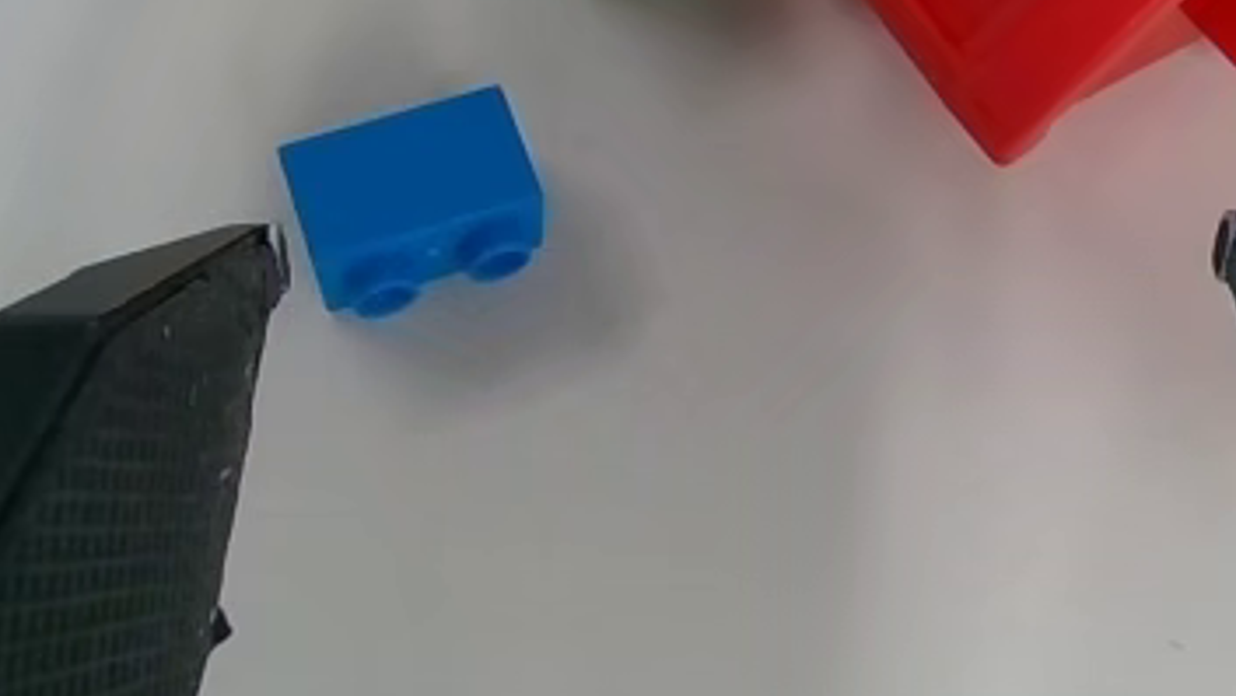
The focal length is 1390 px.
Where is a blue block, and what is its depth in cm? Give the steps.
Position in the image: (418, 201)
Opposite edges: (306, 239), (533, 168)
Size in pixels = sqrt((533 - 306)^2 + (239 - 168)^2) = 238 px
Actual size ≈ 3.0 cm
Distance = focal length * actual size / size in pixels = 1390 * 3.0 / 238 = 17.5 cm
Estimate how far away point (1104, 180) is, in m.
0.21
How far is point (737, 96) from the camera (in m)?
0.22
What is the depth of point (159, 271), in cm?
8.8
